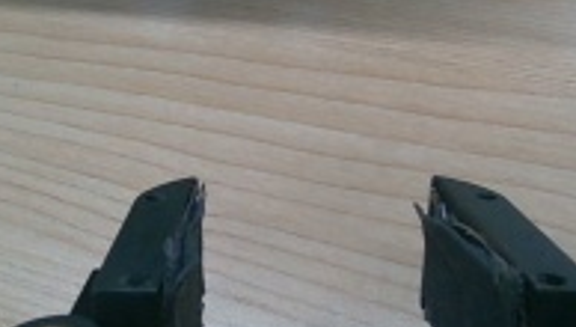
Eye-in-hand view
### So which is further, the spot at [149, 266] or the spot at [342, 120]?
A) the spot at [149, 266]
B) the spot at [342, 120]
B

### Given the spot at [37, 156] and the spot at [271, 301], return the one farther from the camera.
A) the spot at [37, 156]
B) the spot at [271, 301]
A

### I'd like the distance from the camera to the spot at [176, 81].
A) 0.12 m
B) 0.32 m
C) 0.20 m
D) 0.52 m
C

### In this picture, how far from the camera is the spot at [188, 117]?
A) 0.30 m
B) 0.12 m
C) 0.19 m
C

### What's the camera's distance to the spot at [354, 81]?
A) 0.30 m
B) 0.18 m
B

